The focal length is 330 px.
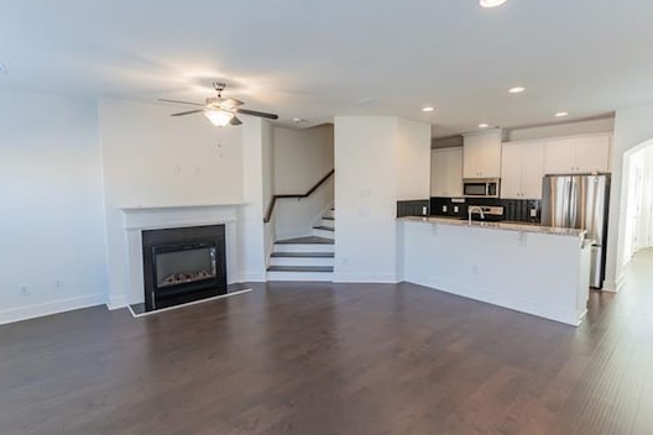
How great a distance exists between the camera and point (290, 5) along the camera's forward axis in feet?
6.65

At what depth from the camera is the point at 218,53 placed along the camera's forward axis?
9.12 feet

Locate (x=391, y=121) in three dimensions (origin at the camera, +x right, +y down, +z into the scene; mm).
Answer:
(1080, -1580, 5373)

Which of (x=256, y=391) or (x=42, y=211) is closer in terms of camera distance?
(x=256, y=391)

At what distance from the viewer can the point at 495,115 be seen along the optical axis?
16.9 ft

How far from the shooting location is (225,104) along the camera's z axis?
344 centimetres

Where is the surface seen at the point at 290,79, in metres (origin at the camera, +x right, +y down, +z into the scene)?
(-0.37, -1.44, 3.43)

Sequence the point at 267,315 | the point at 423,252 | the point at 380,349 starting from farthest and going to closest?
the point at 423,252 → the point at 267,315 → the point at 380,349

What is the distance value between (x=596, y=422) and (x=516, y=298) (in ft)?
7.26

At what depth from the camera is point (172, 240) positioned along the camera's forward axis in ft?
16.1

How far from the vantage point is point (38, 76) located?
351cm

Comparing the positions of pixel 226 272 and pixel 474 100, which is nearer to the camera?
pixel 474 100

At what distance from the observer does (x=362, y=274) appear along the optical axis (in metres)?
5.59

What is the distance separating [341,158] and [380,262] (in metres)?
1.86

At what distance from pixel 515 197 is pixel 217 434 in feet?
20.3

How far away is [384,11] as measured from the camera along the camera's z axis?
2.08 m

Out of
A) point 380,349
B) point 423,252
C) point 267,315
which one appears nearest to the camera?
point 380,349

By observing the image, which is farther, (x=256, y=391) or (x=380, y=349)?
(x=380, y=349)

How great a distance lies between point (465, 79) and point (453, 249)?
99.6 inches

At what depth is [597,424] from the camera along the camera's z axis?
2161mm

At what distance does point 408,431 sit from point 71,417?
2333mm

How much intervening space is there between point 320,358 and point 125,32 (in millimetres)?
3077

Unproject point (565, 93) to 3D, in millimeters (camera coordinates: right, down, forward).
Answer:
(2893, -1501, 3845)
